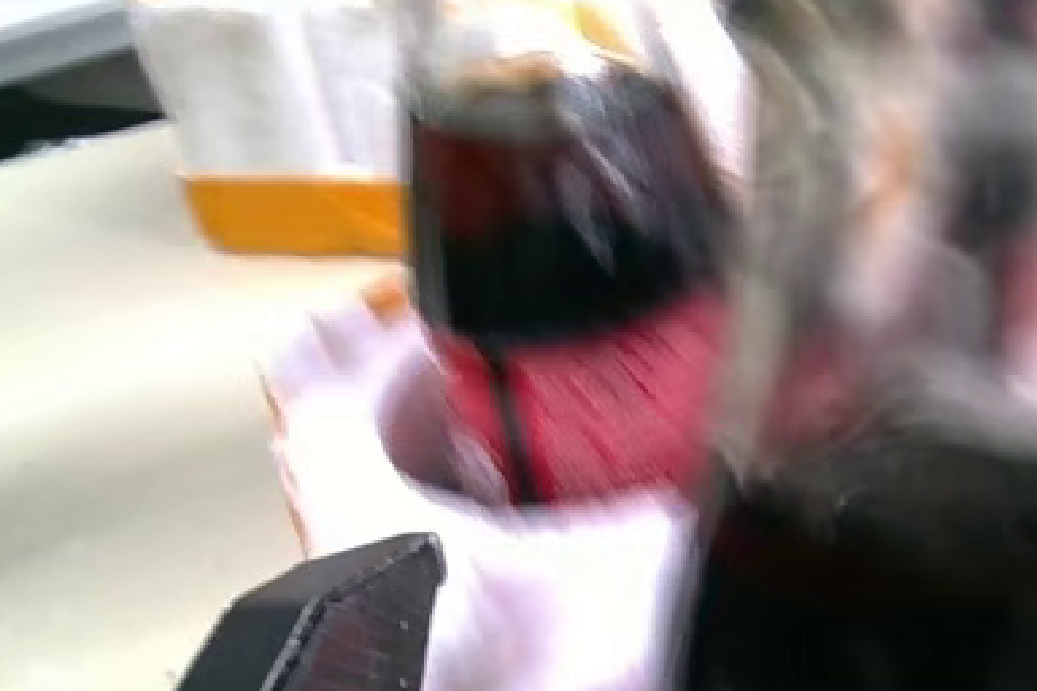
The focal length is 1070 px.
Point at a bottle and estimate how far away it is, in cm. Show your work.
Location: (568, 209)
Opposite edges: (408, 185), (710, 161)
Span in pixels = sqrt((710 - 408)^2 + (185 - 161)^2) = 303 px
Actual span ≈ 4.2 cm
Depth = focal length * actual span / span in pixels = 1070 * 4.2 / 303 = 14.8 cm
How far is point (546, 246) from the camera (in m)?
0.139
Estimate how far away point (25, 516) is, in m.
0.311
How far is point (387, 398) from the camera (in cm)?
17.1
